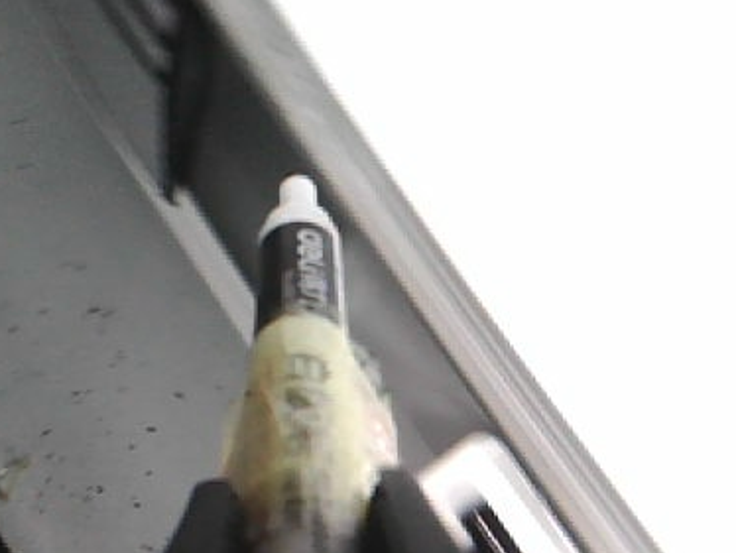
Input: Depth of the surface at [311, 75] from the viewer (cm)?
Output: 31.7 centimetres
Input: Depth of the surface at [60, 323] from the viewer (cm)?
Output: 110.4 centimetres
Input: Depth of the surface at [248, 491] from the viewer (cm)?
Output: 11.6 centimetres
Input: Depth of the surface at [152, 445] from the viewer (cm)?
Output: 108.7 centimetres
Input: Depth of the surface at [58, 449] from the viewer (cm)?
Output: 106.2 centimetres
